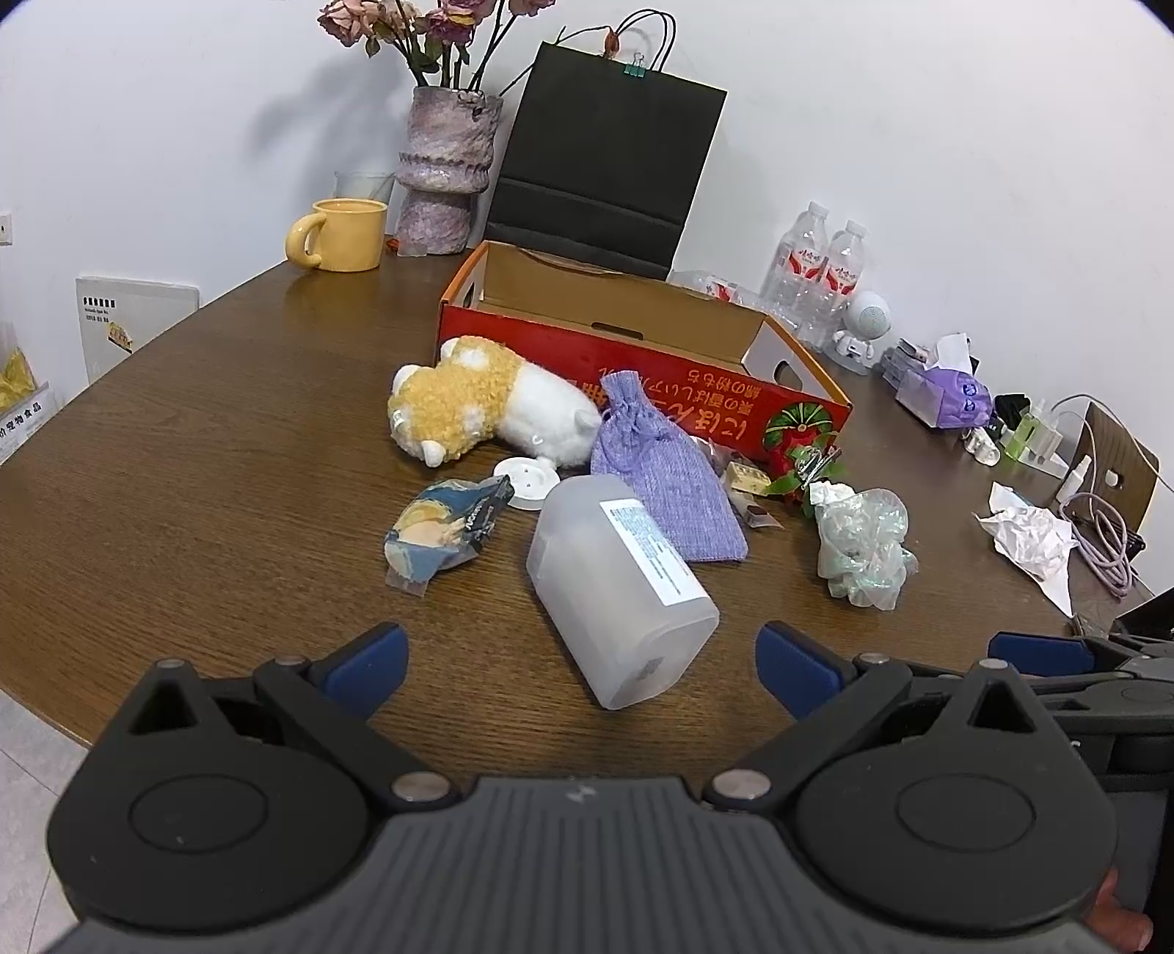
Depth comparison of the snack packet at (445, 529) and the plush toy at (485, 408): the farther is the plush toy.
Depth comparison of the purple cloth pouch at (665, 470) and the black paper bag at (602, 158): the farther is the black paper bag.
Depth comparison of the open red cardboard box at (665, 387) and the white cap at (523, 481): the farther is the open red cardboard box.
Depth comparison of the translucent plastic bottle at (621, 588) and the crumpled green bag at (863, 547): the farther is the crumpled green bag.
Depth comparison of the yellow mug at (340, 235) and the flower vase at (446, 180): the farther is the flower vase.
The snack packet at (445, 529) lies at a distance from the plush toy at (485, 408) of about 9.7cm.
